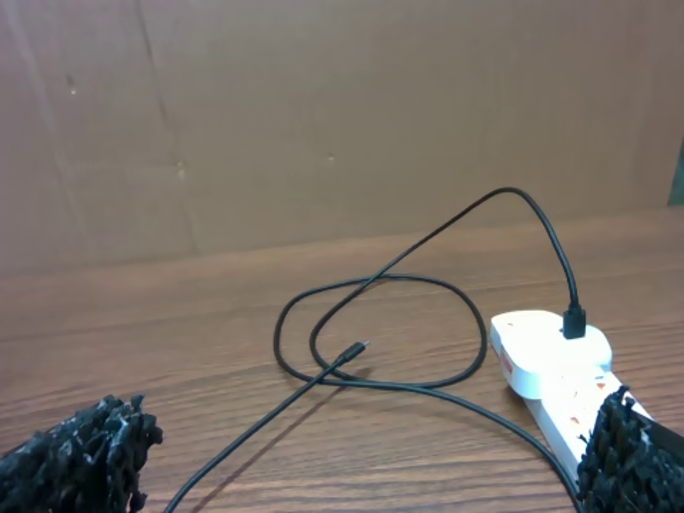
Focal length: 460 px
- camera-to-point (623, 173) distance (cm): 60.1
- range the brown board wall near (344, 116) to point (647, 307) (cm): 39.1
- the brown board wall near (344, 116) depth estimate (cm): 56.9
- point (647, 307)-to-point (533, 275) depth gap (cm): 7.4
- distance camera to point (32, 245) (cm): 63.5
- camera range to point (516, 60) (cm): 54.2
